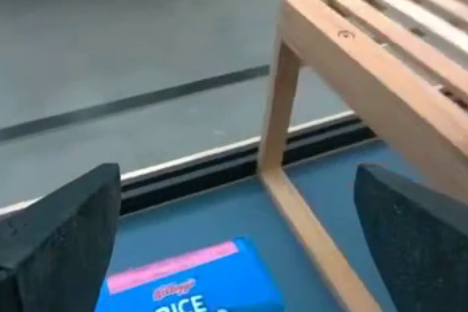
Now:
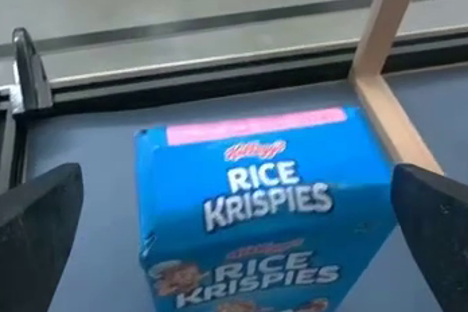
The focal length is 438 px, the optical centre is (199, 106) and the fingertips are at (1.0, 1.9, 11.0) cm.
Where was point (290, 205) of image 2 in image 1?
out of view
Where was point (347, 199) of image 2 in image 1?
out of view
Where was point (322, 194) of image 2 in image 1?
out of view
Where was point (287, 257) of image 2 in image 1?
out of view
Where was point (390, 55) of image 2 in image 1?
[286, 151]
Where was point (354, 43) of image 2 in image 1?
[255, 144]
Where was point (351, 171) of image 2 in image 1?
[243, 295]
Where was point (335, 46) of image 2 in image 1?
[241, 148]
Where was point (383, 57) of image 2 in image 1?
[281, 154]
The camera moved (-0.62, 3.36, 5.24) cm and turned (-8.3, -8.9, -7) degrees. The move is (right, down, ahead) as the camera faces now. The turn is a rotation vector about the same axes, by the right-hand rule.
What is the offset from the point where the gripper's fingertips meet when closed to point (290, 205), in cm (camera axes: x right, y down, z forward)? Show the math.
Same point in image 1: out of view, so can't triangulate
Depth by eye ≈ 12.0 cm
Right of the camera = (x − centre x) × depth ÷ focal length = (290 − 199) × 12.0 ÷ 438 = 2.5 cm
Down from the camera = (y − centre y) × depth ÷ focal length = (205 − 106) × 12.0 ÷ 438 = 2.7 cm
Offset = (right, down, depth) − fingertips = (2.5, 2.7, 12.0) − (1.0, 1.9, 11.0) = (1.5, 0.8, 1.0) cm
If I closed now, would that point be between the fingertips? maybe
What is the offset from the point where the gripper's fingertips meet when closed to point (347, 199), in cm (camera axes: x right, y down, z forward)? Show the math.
Same point in image 1: out of view, so can't triangulate
Depth by eye ≈ 12.1 cm
Right of the camera = (x − centre x) × depth ÷ focal length = (347 − 199) × 12.1 ÷ 438 = 4.1 cm
Down from the camera = (y − centre y) × depth ÷ focal length = (199 − 106) × 12.1 ÷ 438 = 2.6 cm
Offset = (right, down, depth) − fingertips = (4.1, 2.6, 12.1) − (1.0, 1.9, 11.0) = (3.1, 0.7, 1.1) cm
If I closed now, would that point be between the fingertips? maybe
